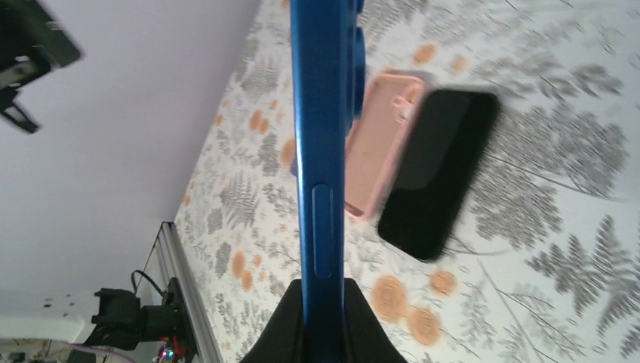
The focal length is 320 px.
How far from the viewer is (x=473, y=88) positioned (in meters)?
0.278

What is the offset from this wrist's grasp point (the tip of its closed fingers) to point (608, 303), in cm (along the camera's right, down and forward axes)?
(16.3, 3.4, 8.9)

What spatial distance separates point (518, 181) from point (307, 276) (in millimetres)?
229

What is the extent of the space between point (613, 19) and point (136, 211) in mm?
899

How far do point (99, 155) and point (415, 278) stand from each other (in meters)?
0.731

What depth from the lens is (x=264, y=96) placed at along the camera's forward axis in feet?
1.903

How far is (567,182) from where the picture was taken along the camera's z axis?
211 millimetres

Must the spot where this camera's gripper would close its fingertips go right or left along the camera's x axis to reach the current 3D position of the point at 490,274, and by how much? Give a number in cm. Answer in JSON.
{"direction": "right", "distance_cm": 12.1}

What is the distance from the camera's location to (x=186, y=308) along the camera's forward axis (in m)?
0.608

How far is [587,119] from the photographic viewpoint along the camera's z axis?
21.1cm

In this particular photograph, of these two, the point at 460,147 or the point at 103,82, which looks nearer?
the point at 460,147

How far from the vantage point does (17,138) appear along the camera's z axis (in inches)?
24.59

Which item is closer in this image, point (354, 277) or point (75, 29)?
point (354, 277)

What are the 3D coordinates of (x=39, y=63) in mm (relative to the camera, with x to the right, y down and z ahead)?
(-224, -96, 255)

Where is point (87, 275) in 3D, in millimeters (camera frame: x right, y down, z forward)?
(-588, 228, 805)

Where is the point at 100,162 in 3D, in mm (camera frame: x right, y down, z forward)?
(-494, -48, 716)

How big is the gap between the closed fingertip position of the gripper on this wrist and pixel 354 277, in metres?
0.243

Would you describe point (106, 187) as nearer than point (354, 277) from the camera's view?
No

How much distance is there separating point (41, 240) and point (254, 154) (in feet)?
1.865

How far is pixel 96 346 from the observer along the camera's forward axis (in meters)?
0.527

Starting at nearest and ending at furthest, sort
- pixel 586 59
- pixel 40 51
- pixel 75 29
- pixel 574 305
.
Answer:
pixel 574 305, pixel 586 59, pixel 40 51, pixel 75 29

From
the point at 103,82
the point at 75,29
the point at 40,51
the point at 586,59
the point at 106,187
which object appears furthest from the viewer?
the point at 106,187

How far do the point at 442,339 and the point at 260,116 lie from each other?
454 millimetres

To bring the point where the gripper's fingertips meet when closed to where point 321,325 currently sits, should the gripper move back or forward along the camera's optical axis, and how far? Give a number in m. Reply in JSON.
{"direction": "back", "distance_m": 0.032}

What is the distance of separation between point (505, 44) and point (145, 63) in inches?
26.99

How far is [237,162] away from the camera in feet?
1.967

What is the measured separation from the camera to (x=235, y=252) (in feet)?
1.731
